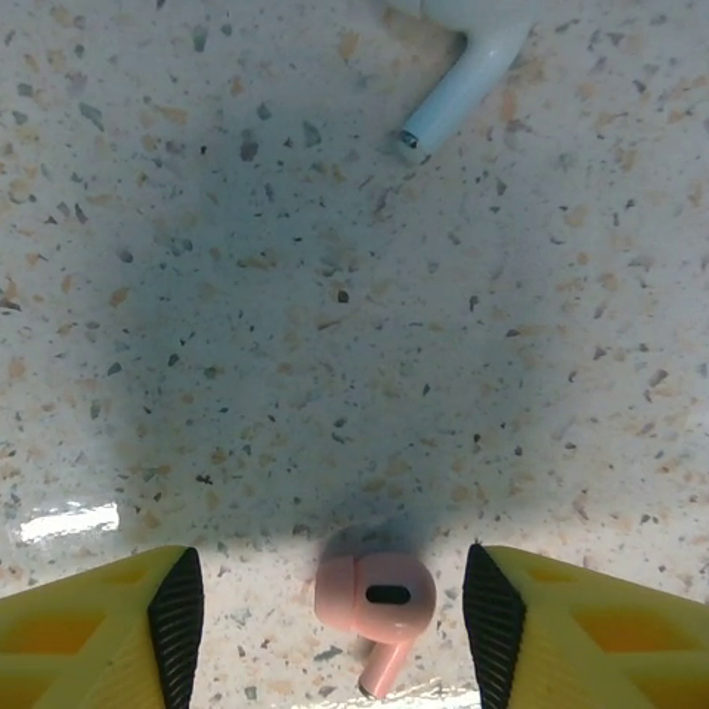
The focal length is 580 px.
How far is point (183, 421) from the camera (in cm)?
9.9
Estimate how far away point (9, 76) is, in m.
0.08
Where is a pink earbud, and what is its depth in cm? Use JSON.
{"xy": [377, 597], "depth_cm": 9.8}
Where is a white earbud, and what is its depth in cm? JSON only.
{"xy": [495, 25], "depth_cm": 8.0}
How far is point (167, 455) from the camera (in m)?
0.10
